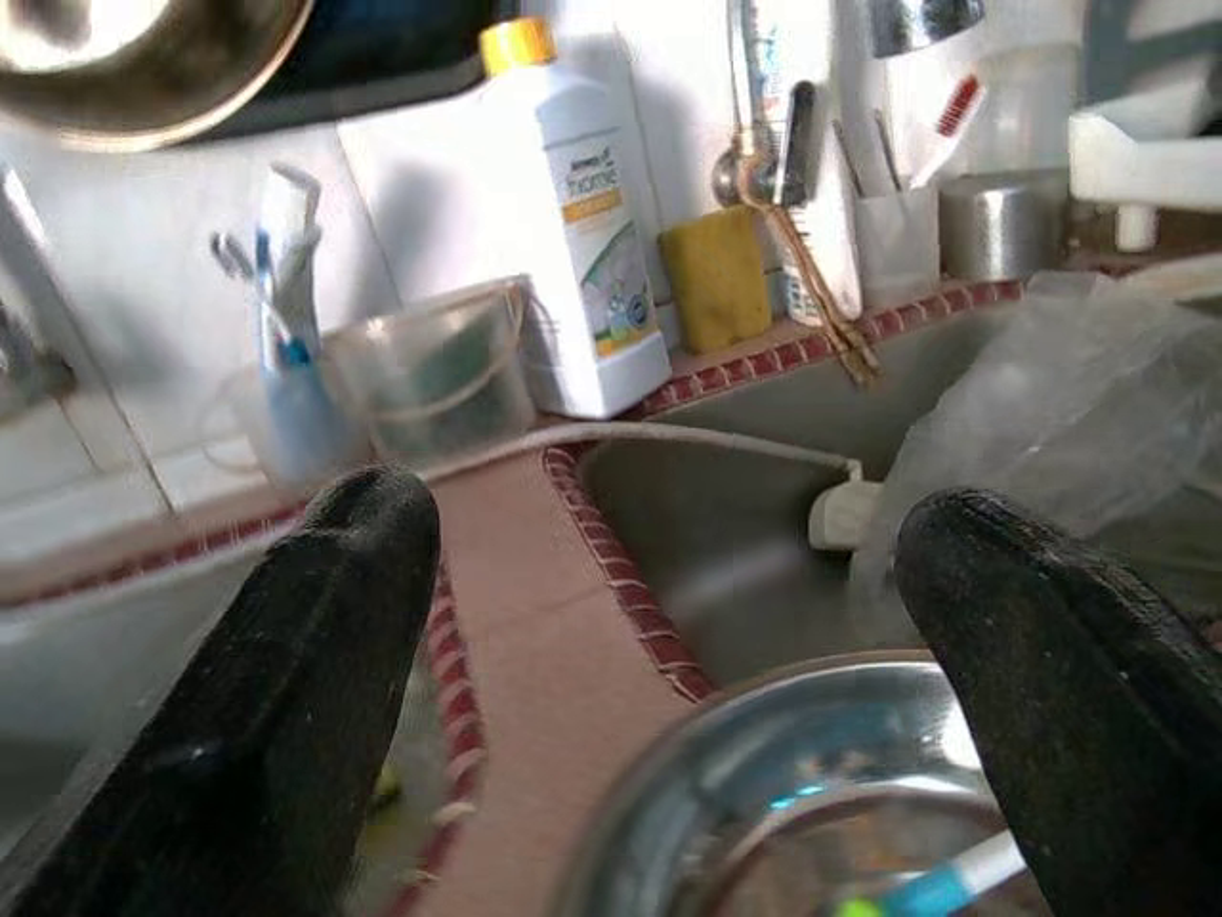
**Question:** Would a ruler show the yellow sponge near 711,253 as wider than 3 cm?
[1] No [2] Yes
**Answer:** 2

